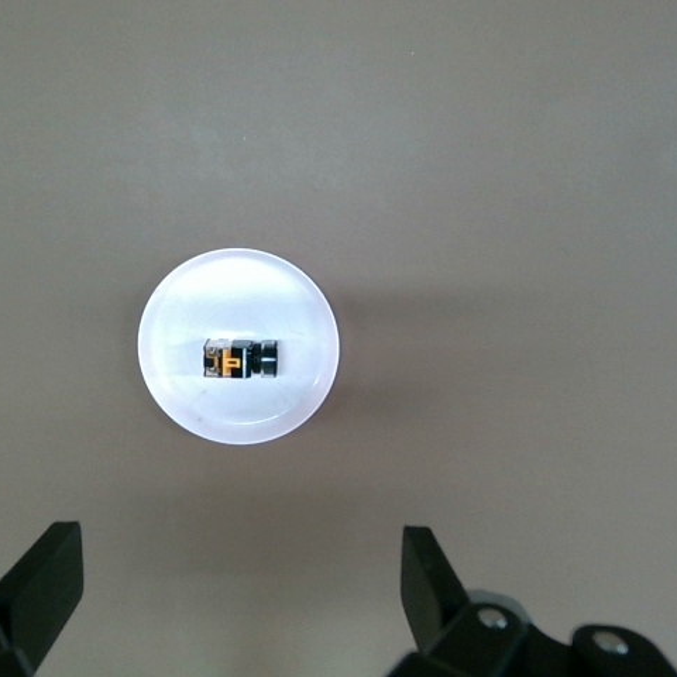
To reach the horizontal middle of the picture, the pale pink plate @ (179, 402) must slide right.
From the camera's view, the orange switch @ (239, 360) is located, with respect to the hand, on the left.
